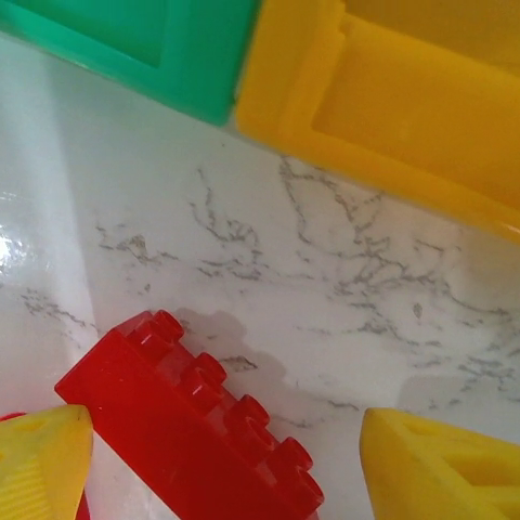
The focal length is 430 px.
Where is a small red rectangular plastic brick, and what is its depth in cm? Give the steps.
Location: (197, 443)
Endpoints: (150, 486), (238, 399)
Apparent span = sqrt((238 - 150)^2 + (486 - 399)^2) = 124 px
Real span: about 2.9 cm
Distance = focal length * real span / apparent span = 430 * 2.9 / 124 = 10.1 cm
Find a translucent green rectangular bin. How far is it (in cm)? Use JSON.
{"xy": [173, 49], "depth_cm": 8.1}
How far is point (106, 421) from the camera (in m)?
0.094
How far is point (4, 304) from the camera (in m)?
0.123
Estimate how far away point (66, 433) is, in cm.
8.1
